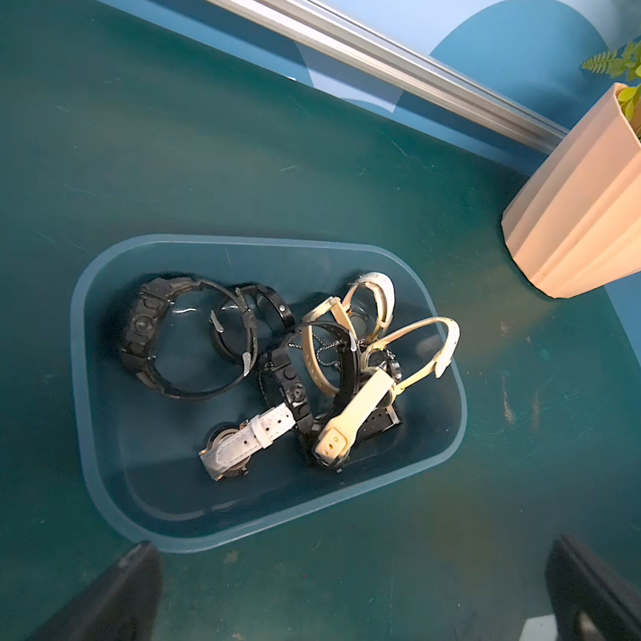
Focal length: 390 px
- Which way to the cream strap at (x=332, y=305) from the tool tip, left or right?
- I'd say left.
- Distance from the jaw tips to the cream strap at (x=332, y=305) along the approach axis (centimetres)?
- 21 cm.
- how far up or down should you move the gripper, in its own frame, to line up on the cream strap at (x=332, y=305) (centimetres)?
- Move the gripper 4 cm down.
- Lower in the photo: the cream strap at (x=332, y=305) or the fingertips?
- The fingertips are lower in the photo.
